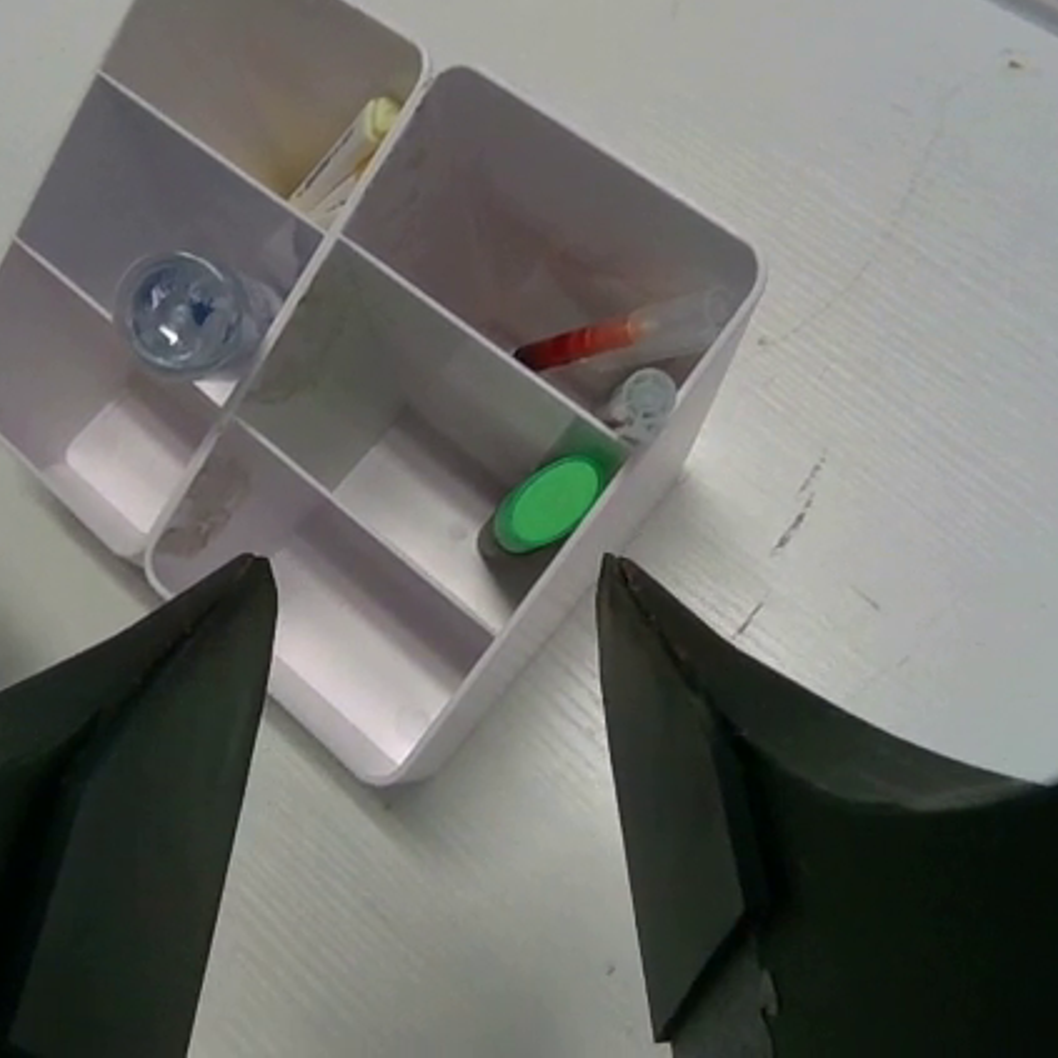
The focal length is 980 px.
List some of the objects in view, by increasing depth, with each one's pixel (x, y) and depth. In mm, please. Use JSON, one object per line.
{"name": "small clear vial", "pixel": [644, 401], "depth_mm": 208}
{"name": "red syringe", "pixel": [686, 326], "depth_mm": 235}
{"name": "small clear vial", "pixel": [181, 313], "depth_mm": 235}

